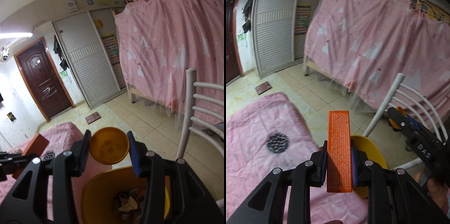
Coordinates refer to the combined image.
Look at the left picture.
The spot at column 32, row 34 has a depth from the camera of 42.7 inches.
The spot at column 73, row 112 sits 94.2 inches from the camera.
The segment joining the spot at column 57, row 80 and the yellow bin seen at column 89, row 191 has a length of 105.5 inches.
